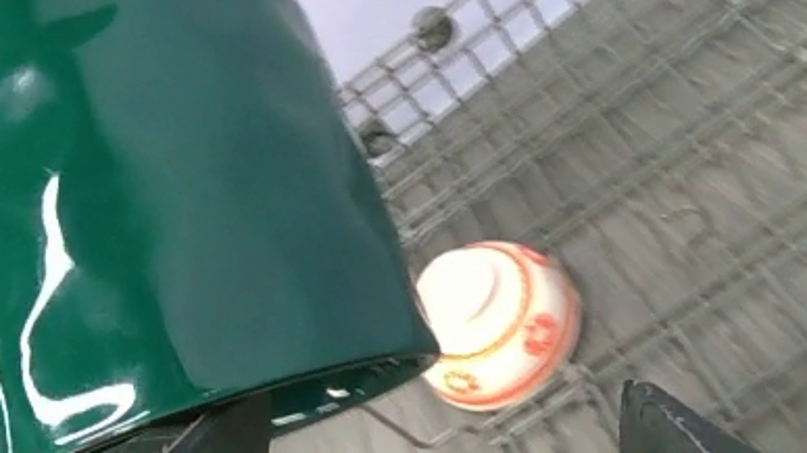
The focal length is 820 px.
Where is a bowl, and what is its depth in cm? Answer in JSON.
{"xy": [499, 301], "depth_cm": 47.9}
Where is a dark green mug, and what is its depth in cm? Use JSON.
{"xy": [151, 230], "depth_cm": 11.9}
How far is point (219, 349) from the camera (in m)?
0.12
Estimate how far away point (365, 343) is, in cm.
12.6
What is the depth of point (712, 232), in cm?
49.2
